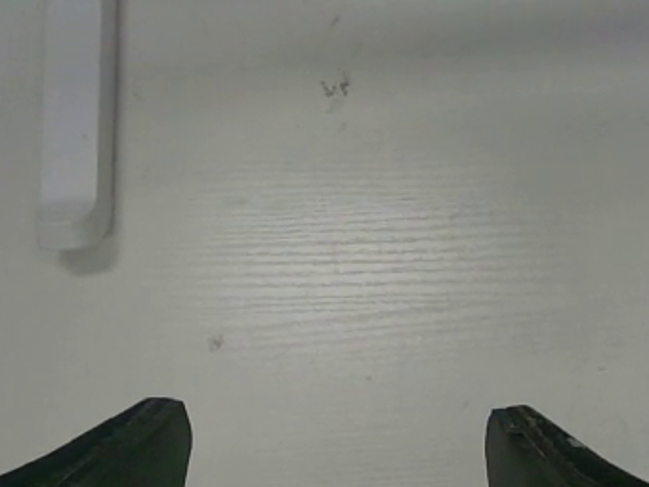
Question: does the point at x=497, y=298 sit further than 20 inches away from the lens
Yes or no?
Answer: No

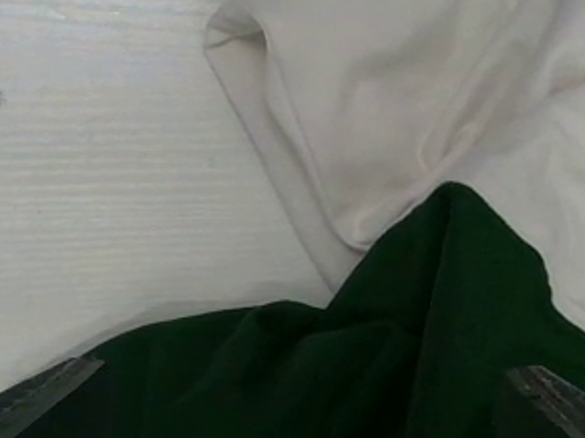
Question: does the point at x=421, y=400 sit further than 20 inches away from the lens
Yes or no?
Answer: No

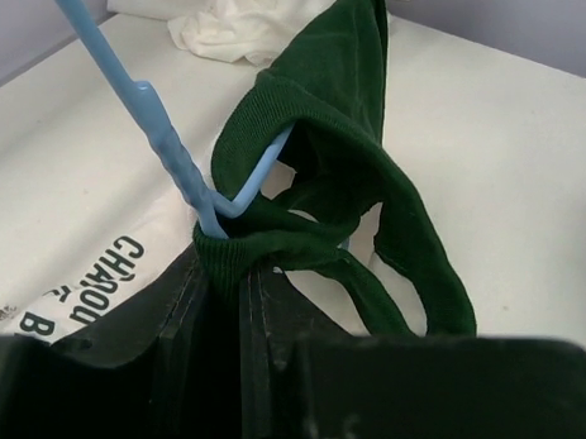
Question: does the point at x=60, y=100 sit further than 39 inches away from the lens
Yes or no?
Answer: No

